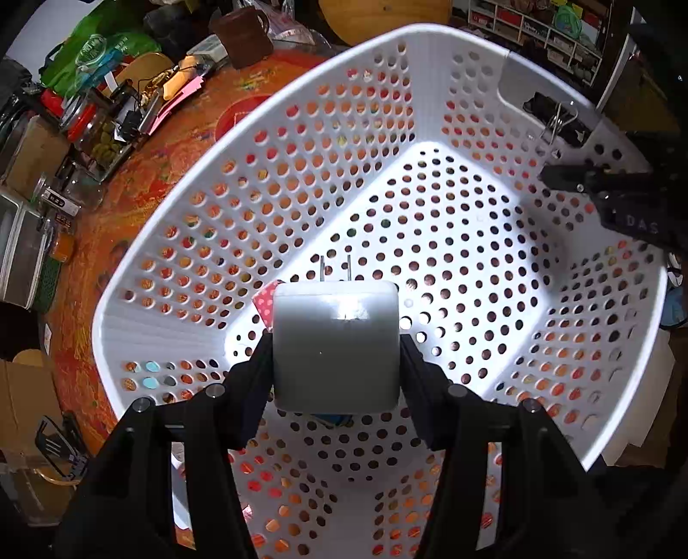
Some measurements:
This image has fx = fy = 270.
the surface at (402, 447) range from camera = 16 cm.
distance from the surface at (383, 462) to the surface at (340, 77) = 27 cm.
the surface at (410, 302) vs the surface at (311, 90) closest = The surface at (311, 90).
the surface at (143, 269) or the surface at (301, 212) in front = The surface at (143, 269).
